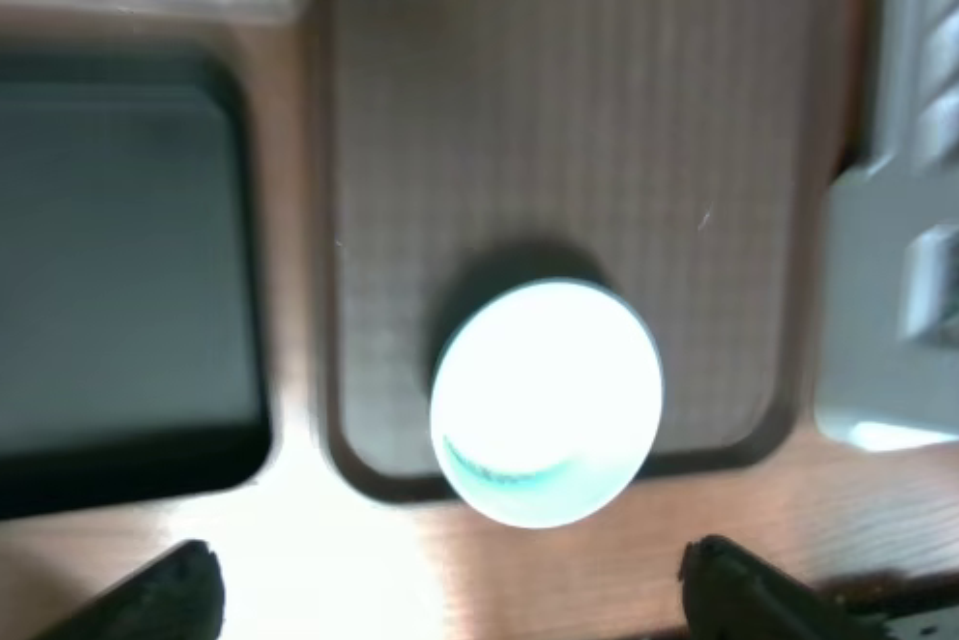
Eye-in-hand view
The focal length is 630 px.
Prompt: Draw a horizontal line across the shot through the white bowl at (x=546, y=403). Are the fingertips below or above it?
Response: In the shot, the fingertips are below the white bowl at (x=546, y=403).

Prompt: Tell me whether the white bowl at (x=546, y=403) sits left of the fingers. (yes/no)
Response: No.

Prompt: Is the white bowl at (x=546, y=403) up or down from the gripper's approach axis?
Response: Move down.

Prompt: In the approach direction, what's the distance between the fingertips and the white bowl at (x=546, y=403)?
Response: It's 0.224 m.

